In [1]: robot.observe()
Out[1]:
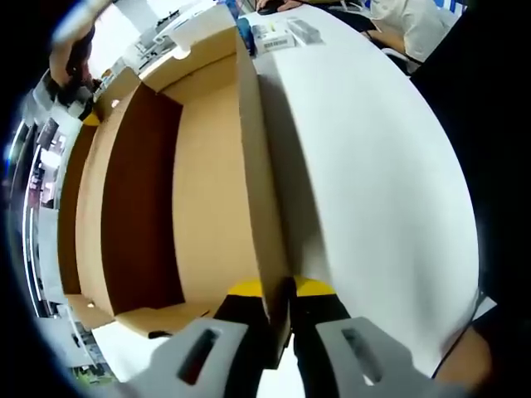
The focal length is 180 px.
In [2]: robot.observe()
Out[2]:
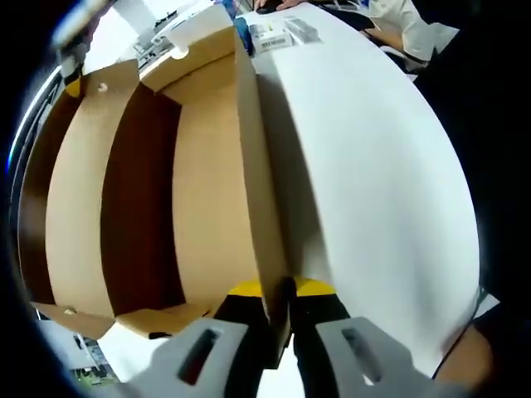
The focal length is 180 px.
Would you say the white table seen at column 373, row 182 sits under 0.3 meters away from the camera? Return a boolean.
True
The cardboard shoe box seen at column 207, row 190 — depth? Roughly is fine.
0.18 meters.
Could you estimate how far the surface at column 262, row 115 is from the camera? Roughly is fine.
0.19 meters.
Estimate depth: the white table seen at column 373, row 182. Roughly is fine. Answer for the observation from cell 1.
0.15 meters.
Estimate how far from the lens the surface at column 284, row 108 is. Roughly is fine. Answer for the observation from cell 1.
0.19 meters.
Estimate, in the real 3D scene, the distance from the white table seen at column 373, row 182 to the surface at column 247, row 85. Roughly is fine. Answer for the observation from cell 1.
0.14 meters.
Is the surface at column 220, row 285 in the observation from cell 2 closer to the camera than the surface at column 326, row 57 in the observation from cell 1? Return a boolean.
True
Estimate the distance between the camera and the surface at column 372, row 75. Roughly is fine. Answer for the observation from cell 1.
0.17 meters.
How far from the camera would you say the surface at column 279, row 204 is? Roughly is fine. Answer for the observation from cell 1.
0.16 meters.
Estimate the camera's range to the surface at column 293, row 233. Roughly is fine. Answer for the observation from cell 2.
0.16 meters.
